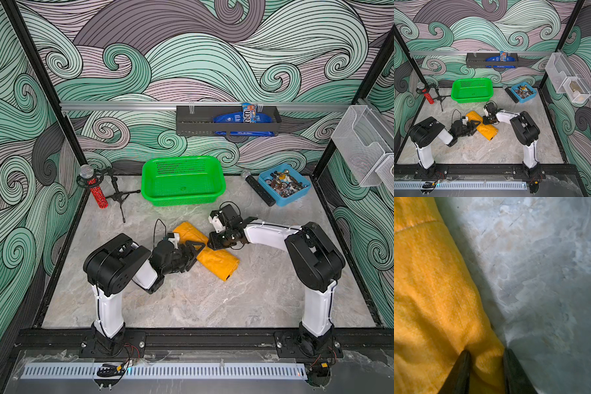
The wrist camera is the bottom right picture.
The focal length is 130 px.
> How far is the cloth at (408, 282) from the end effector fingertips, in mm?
74 mm.
